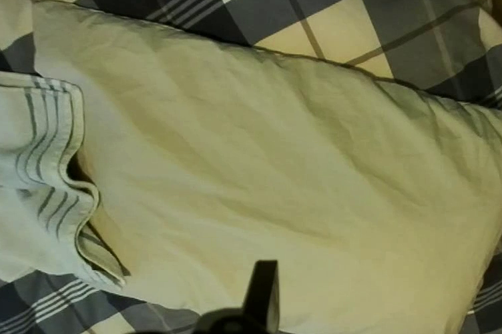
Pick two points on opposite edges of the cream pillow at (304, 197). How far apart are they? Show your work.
True span ≈ 60.1 cm
Edge pixels: (82, 147), (496, 240)
Apparent span = √((496 - 82)² + (240 - 147)²) = 424 px
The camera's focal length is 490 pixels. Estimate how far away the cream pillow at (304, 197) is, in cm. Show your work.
Depth = focal length · true span / apparent span = 490 · 60.1 / 424 = 69.5 cm
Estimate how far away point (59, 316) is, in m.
0.907
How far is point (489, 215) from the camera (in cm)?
69.8
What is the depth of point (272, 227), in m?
0.686
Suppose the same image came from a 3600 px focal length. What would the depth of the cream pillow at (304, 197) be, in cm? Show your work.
Depth = focal length · true span / apparent span = 3600 · 60.1 / 424 = 510.3 cm
